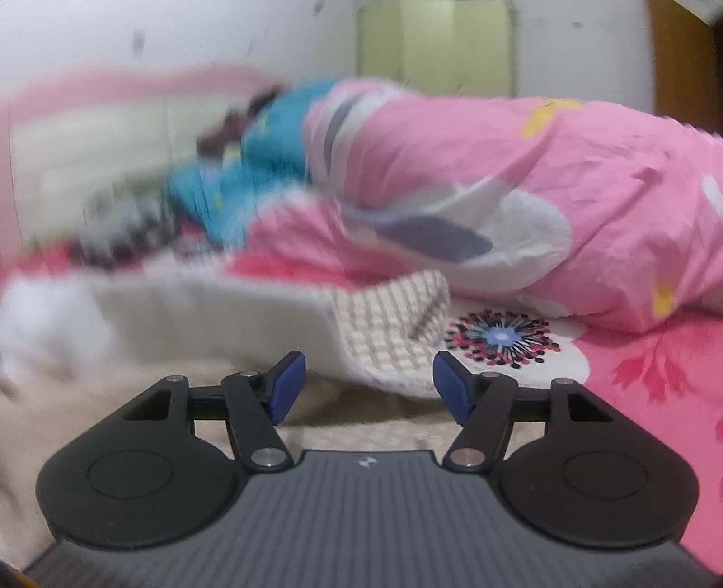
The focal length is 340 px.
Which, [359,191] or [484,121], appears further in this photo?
[359,191]

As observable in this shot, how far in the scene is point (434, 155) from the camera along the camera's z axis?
38.5cm

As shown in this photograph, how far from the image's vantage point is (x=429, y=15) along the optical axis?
5.625 ft

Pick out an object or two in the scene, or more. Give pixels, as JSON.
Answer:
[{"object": "beige fuzzy cloth", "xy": [136, 389]}]

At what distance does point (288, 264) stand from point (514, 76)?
2.153 metres

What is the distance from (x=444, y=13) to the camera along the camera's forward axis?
5.453ft

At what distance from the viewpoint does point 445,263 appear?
15.39 inches

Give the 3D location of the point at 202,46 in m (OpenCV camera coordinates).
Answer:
(-0.752, -1.082, 1.117)

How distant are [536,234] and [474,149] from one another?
12.6cm

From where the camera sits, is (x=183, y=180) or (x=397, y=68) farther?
(x=397, y=68)

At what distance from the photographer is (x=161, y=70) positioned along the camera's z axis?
977mm

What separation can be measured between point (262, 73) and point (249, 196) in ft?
3.771

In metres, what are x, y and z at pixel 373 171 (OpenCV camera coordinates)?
(0.008, -0.155, 0.446)

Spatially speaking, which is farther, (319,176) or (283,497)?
(319,176)

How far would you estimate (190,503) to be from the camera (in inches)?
1.66

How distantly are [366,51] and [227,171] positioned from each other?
1833mm

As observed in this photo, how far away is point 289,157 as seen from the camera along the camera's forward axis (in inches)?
32.85

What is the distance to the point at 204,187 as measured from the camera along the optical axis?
81.4 cm
